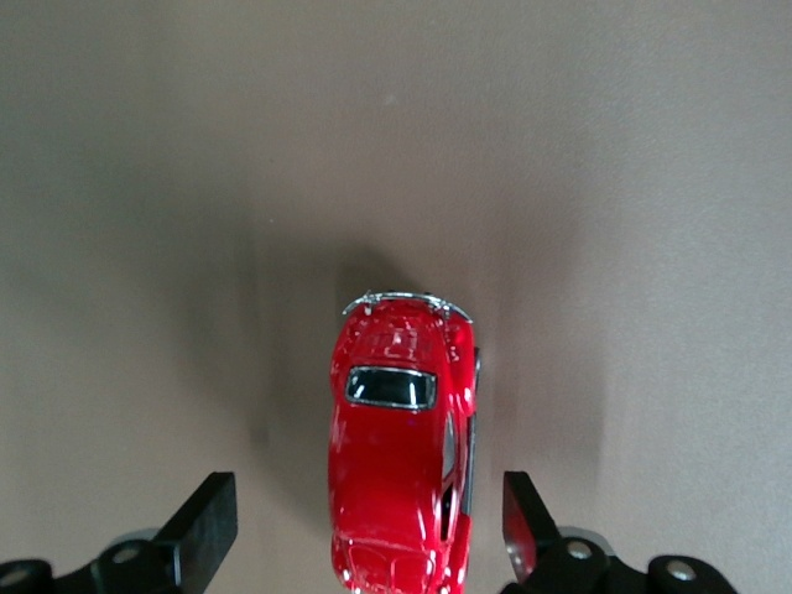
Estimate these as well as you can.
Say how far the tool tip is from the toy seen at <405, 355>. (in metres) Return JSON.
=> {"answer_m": 0.06}
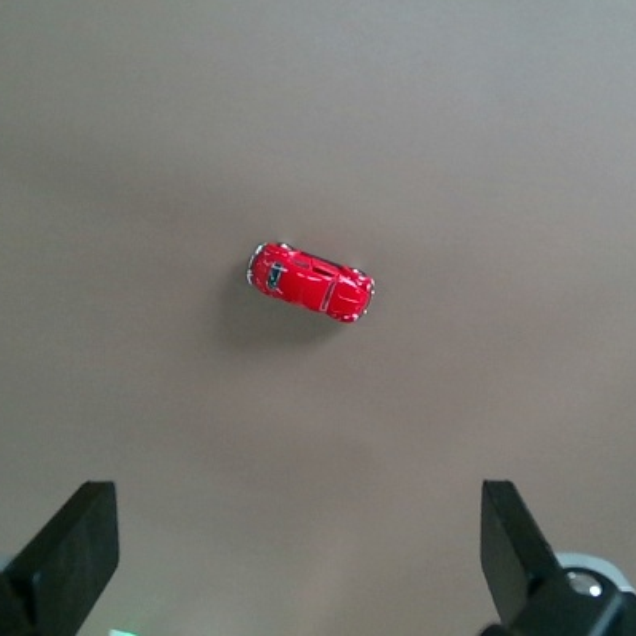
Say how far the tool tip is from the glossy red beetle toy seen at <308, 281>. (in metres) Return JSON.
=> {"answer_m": 0.37}
